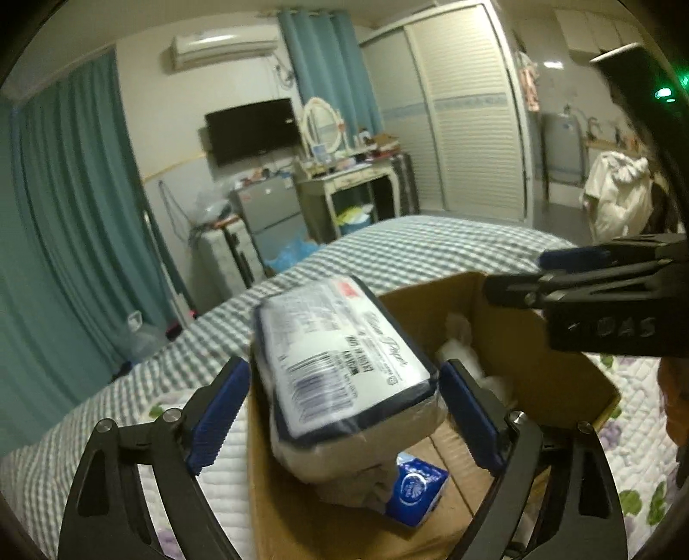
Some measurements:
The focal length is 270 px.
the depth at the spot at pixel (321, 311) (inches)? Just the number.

5.6

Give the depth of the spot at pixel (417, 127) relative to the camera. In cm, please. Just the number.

207.2

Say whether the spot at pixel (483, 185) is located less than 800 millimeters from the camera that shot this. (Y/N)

N.

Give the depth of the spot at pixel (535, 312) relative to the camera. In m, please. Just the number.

0.166

